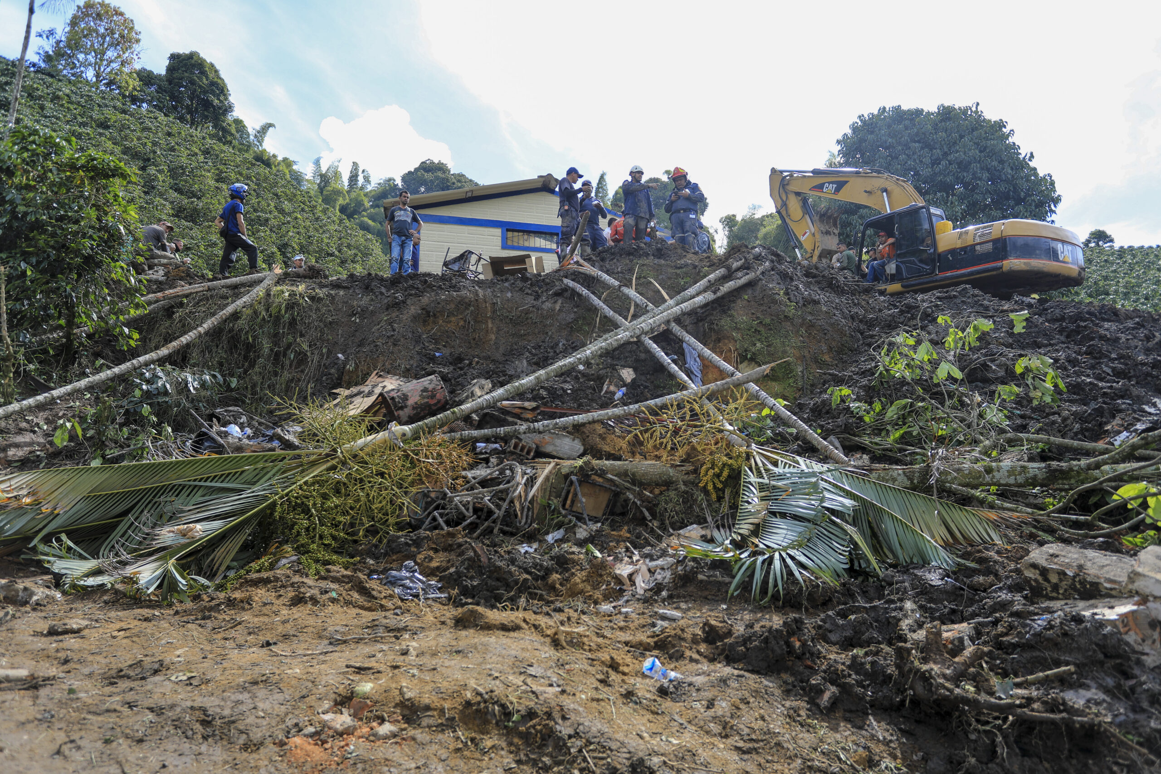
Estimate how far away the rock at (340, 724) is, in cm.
201.8
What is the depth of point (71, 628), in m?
2.74
